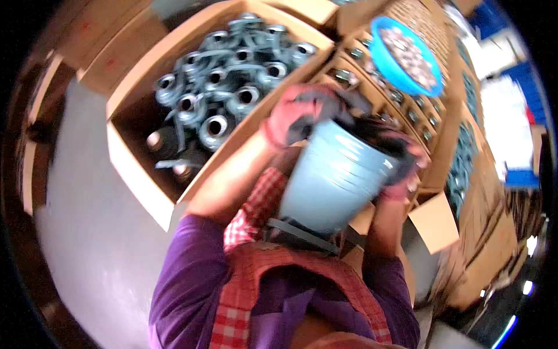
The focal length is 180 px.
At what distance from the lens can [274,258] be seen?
225mm

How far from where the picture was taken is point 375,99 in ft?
1.798

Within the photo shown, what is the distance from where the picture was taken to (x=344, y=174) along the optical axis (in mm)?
205

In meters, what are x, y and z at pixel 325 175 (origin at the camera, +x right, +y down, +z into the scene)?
(0.062, -0.001, 0.220)

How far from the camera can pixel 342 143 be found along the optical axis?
192 mm

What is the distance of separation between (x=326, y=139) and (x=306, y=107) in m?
0.044

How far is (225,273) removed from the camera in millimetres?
195

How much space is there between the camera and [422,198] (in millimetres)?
626

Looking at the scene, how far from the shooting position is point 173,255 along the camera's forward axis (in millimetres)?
188

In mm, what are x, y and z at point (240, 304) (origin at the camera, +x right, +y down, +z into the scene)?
(-37, 132, 150)

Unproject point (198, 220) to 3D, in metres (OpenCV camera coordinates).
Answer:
(-0.114, 0.066, 0.243)

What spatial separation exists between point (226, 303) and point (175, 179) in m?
0.414

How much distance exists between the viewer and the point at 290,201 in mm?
292

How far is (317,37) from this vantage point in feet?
1.603
